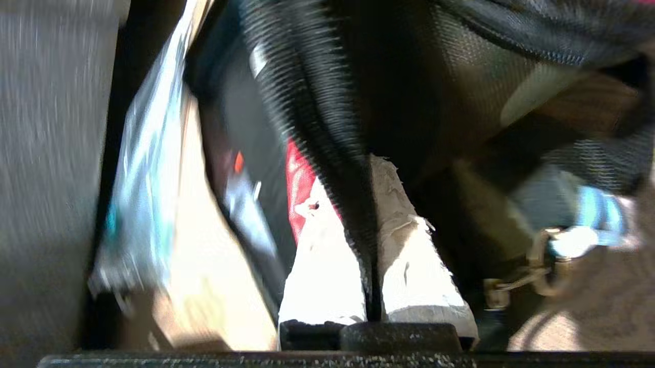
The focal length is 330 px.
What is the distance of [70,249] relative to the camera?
0.617 m

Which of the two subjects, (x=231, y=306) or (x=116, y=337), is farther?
(x=116, y=337)

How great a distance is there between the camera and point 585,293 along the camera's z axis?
263mm

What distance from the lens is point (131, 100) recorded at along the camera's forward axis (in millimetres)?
621

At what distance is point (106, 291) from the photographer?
71.5cm

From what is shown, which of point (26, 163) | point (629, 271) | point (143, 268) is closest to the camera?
point (629, 271)

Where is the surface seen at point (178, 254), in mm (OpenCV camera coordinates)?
(-298, 135, 654)

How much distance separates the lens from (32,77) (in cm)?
49.8

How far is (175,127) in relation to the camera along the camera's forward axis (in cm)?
63.6

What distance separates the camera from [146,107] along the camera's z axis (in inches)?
23.90

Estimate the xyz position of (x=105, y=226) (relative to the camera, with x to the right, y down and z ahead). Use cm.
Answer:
(-44.4, 8.0, 65.2)

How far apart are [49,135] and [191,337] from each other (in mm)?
436

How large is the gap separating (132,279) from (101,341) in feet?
0.643

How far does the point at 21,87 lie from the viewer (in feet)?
1.613

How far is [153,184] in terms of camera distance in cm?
64.4

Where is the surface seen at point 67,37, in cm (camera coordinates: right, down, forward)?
(-40.8, -23.3, 51.1)

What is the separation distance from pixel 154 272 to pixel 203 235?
0.146 m

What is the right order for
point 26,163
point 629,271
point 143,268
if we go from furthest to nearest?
1. point 143,268
2. point 26,163
3. point 629,271

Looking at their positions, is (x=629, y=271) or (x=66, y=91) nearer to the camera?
(x=629, y=271)

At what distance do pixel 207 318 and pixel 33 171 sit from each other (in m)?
0.381

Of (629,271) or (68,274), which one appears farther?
(68,274)

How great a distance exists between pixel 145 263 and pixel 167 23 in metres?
0.469

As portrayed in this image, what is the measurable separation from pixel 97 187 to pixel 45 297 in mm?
226
